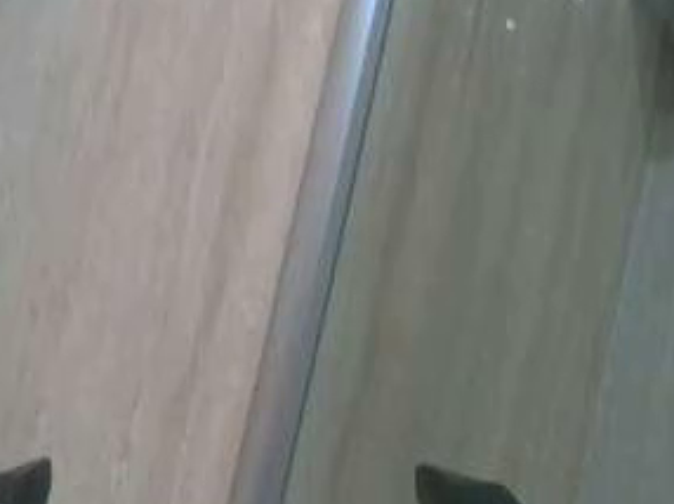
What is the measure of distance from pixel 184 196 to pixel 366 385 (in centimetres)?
21.1

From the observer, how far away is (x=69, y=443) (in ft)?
1.983

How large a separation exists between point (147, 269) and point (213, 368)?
108 millimetres

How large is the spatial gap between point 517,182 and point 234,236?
0.803ft

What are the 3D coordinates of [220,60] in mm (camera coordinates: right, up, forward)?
(-104, 128, 678)

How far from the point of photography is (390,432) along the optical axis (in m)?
0.716

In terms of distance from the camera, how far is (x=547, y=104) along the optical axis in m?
0.670

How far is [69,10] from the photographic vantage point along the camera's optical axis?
0.563 m

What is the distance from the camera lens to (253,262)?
28.82 inches

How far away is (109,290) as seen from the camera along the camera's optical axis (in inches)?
24.27

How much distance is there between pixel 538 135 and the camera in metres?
0.668

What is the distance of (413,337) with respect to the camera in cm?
70.0

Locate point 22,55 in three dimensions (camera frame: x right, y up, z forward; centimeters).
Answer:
(-23.1, 10.9, 53.8)

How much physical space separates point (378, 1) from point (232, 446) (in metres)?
0.357

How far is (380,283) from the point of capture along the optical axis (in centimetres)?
74.0

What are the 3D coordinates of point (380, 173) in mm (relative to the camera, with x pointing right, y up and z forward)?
(38, 57, 763)
